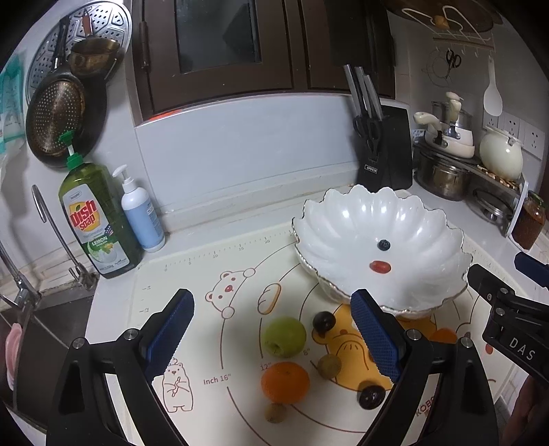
Find the depth of the spot at 355,193. (in centimeters) A rough figure will do. Don't use digits.
thirty-eight centimetres
How far from the camera would you say the spot at 229,292 is? (in centimeters) A rough figure will do. Don't use digits.
thirty centimetres
What's the camera's distance to the spot at 392,278? (in centimeters) A rough figure will do. Don't use digits.
twenty-eight centimetres
How far away does the spot at 440,315 sit from the point where this was shot? (in centimeters) A rough figure will do. Don't use digits.
twenty-one centimetres
How far from the camera would you say the spot at 281,312 is? (in centimeters) A rough figure will do. Don't use digits.
twenty-seven centimetres
how far away is the spot at 274,287 from the camera in this shot
(in centimeters) A rough figure will do. Don't use digits.
thirty centimetres
